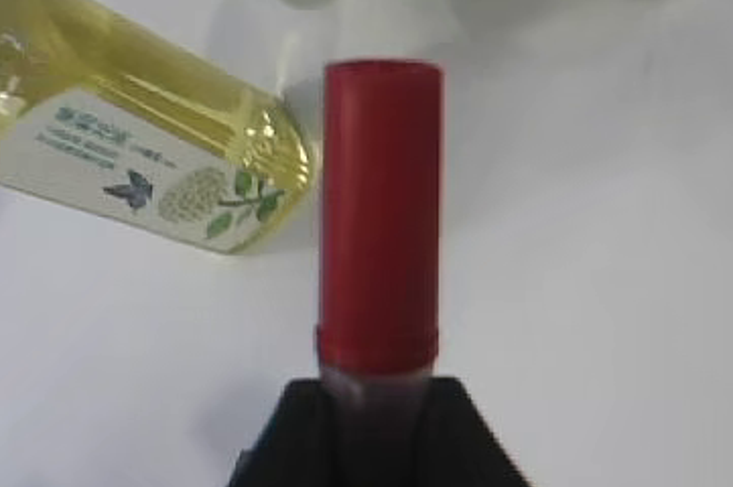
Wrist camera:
Between the red cap near (380, 104) and the bottle near (51, 96), the one more in the foreground is the red cap.
Along its longest axis, the red cap near (380, 104) measures three centimetres.
The red cap near (380, 104) and the bottle near (51, 96) are twenty-three centimetres apart.
